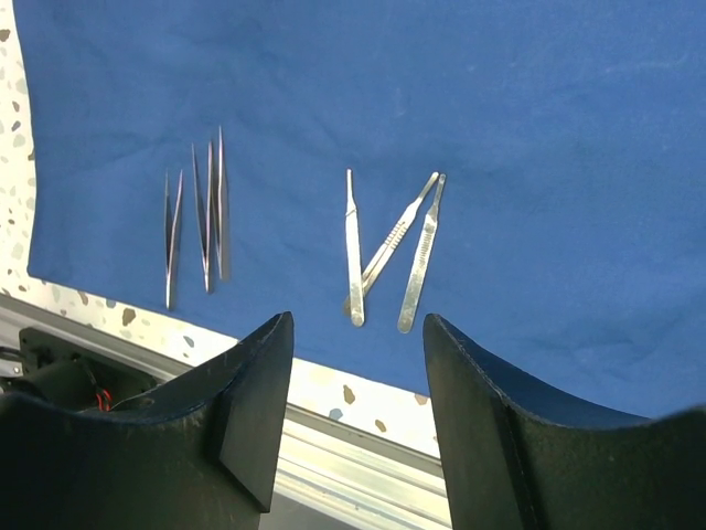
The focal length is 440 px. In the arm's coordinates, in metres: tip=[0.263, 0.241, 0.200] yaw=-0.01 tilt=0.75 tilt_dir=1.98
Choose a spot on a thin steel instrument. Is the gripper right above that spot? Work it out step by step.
Thin steel instrument: at (420, 264)
Going straight down, the gripper lands at: (449, 248)
Offset right in the image ≈ -0.021 m
Offset up in the image ≈ -0.013 m
Image right, in the arm's axes = (cos(yaw), sin(yaw)) = (cos(-0.01), sin(-0.01)) = (1.000, -0.010)
Image up, in the arm's axes = (-sin(yaw), cos(yaw)) = (0.010, 1.000)
Move = offset right · image right + offset up · image up = -0.021 · (1.000, -0.010) + (-0.013) · (0.010, 1.000) = (-0.021, -0.013) m
Target = tip + move = (0.263, 0.241) + (-0.021, -0.013) = (0.242, 0.228) m
Length of the move = √((-0.021)² + (-0.013)²) = 0.025 m
Lined up (within 0.02 m)? 0.025 ≥ 0.02, so no
